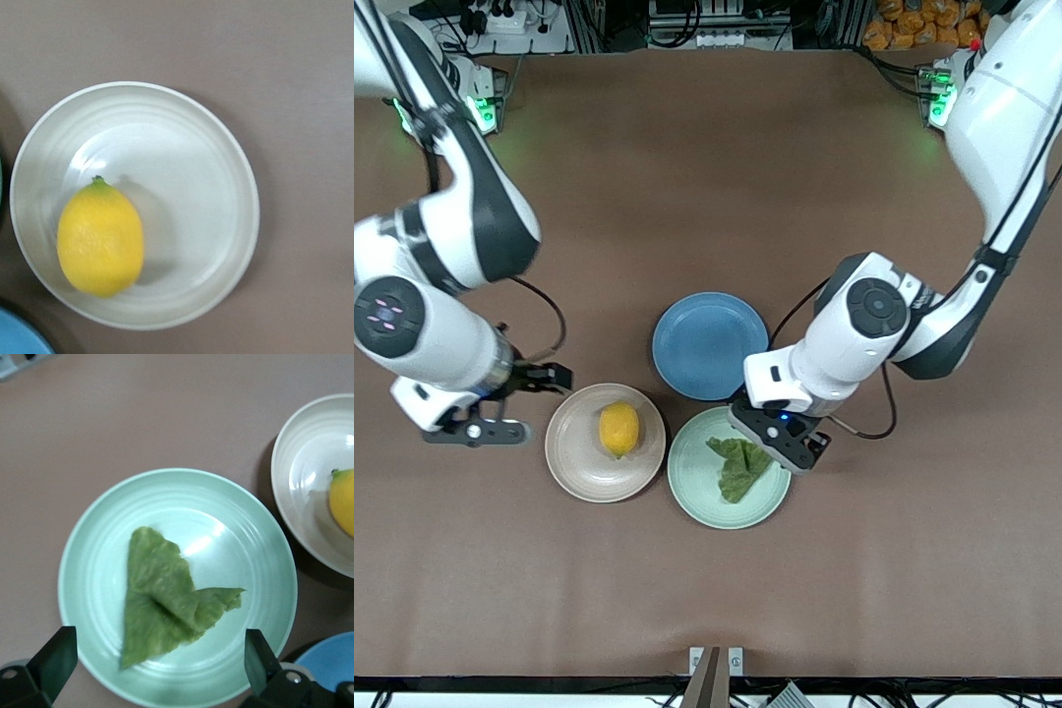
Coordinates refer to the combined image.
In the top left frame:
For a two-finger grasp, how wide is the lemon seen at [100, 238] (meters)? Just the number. 0.074
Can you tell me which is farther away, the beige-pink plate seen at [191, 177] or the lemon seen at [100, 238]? beige-pink plate
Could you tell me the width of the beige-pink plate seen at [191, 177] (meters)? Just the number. 0.198
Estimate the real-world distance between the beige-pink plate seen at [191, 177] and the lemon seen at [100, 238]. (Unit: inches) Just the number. 3.5
